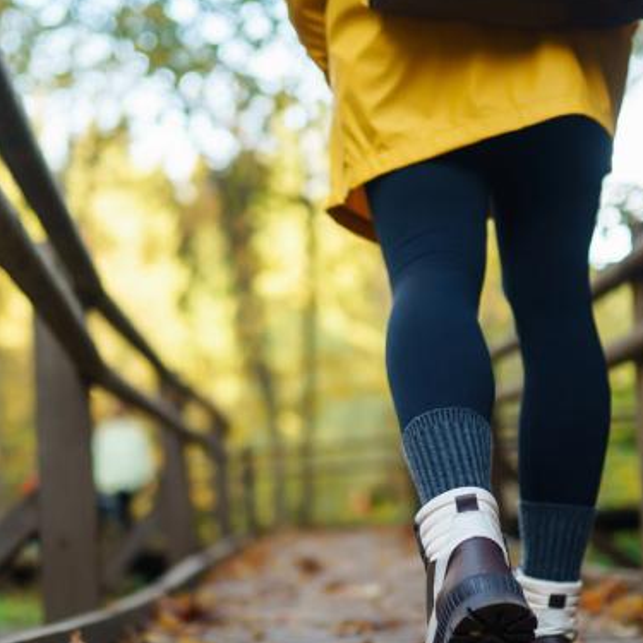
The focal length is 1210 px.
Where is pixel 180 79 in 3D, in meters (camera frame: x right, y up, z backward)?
(-0.95, 1.63, -8.22)

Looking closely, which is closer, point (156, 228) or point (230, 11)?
point (230, 11)

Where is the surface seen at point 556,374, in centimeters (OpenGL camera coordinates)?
(39, -9, -203)

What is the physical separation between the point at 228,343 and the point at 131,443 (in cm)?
1139

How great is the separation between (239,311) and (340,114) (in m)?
13.7

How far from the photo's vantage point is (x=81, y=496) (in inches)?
128

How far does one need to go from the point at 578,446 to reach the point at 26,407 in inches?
981

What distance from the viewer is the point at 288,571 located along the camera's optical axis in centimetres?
667

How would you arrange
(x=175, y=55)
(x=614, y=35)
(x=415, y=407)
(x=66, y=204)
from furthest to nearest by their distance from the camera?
1. (x=175, y=55)
2. (x=66, y=204)
3. (x=614, y=35)
4. (x=415, y=407)

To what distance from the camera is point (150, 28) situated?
8.45 meters

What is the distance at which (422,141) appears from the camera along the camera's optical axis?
6.17ft

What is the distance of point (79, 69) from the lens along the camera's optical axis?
9.34 metres

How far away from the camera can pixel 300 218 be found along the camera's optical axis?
58.5 ft

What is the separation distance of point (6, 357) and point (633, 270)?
22.9m

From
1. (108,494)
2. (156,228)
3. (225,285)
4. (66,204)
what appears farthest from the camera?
(156,228)

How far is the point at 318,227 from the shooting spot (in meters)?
17.8

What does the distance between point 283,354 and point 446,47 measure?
19678 mm

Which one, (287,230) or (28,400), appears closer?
(287,230)

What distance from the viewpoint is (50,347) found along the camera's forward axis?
335cm

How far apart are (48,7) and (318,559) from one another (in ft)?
14.8

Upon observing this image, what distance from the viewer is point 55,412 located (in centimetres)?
329

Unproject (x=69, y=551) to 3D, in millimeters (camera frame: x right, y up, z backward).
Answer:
(-683, -622, -3234)

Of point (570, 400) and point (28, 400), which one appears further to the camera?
point (28, 400)
